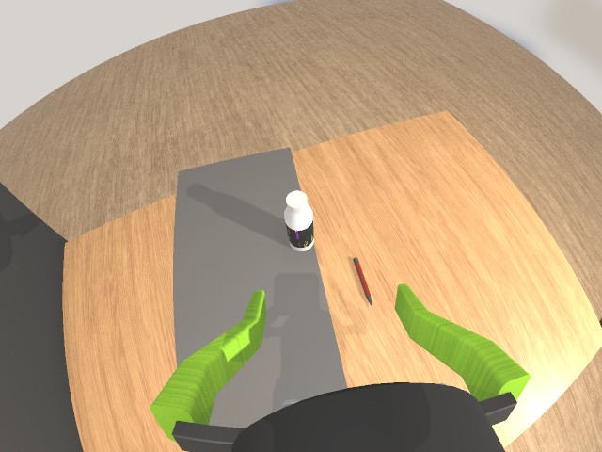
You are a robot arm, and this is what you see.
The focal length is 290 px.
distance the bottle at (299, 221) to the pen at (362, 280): 14.5cm
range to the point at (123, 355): 41.7cm
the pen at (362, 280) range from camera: 46.2cm
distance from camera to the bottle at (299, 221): 42.4cm
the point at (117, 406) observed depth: 36.8cm
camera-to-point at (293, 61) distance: 251.7cm
